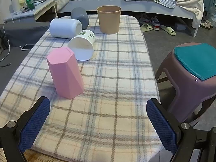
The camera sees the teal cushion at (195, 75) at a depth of 34 centimeters.
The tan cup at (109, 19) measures 8 centimeters across.
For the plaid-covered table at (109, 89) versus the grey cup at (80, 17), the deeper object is the grey cup.
